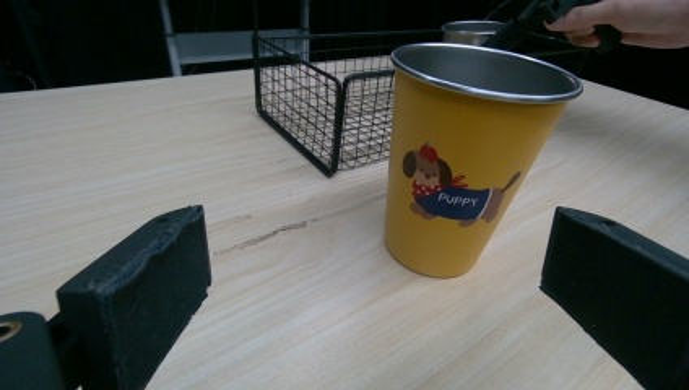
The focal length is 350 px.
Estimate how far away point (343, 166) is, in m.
0.30
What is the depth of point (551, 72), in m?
0.17
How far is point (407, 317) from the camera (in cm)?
18.2
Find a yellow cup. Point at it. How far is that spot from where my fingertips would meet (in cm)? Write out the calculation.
Where the fingertips would meet: pixel (374, 218), depth ≈ 11.4 cm
Yellow cup: pixel (481, 98), depth ≈ 13.3 cm
Ahead = object depth − fingertip depth = 13.3 − 11.4 = 1.9 cm
Right of the fingertips ≈ 4.2 cm
Down from the fingertips ≈ -4.4 cm
Total distance = √(ahead² + right² + down²) = √(1.9² + 4.2² + (-4.4)²) = 6.4 cm
